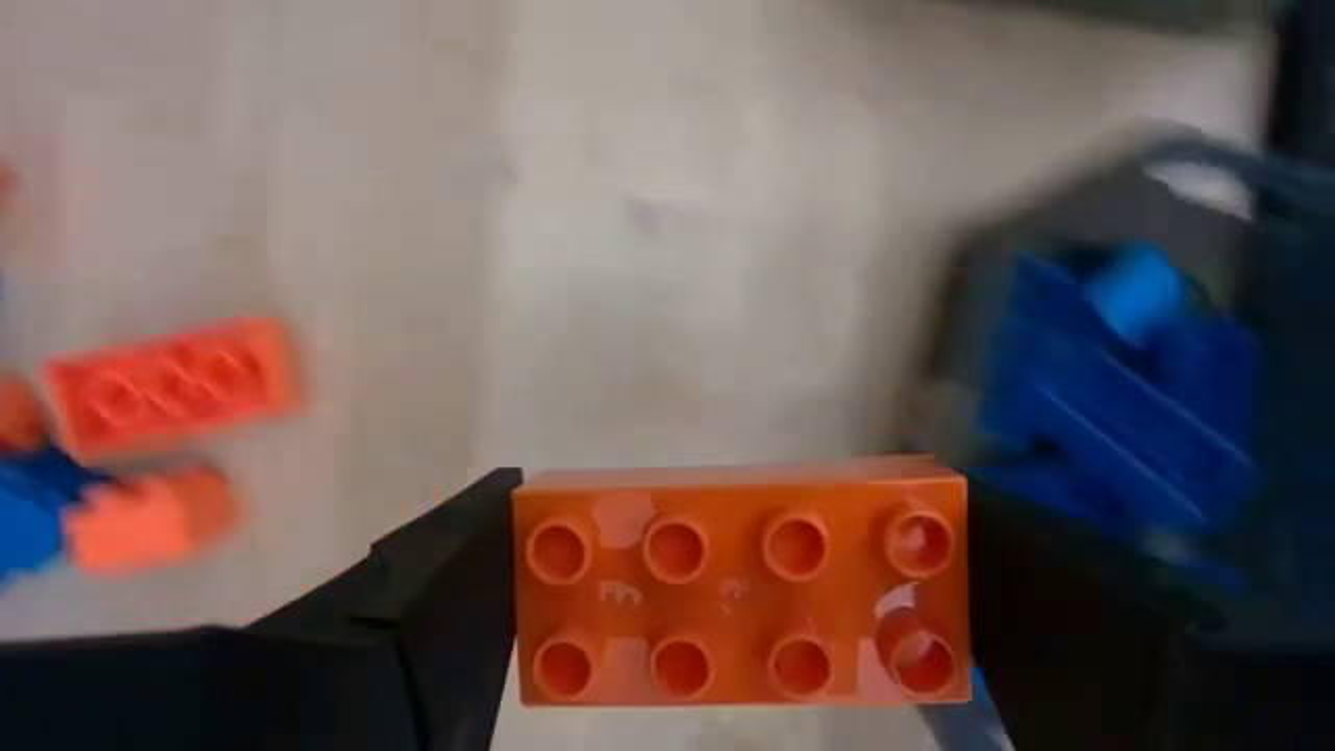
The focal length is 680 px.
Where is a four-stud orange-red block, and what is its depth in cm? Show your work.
Pixel: (731, 585)
Edges: (515, 590), (966, 578)
Apparent size = √((966 − 515)² + (590 − 578)²) = 451 px
Physical size ≈ 6.1 cm
Depth = focal length × physical size / apparent size = 680 × 6.1 / 451 = 9.2 cm
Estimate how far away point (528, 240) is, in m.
0.243
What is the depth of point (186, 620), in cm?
23.8
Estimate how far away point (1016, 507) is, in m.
0.087
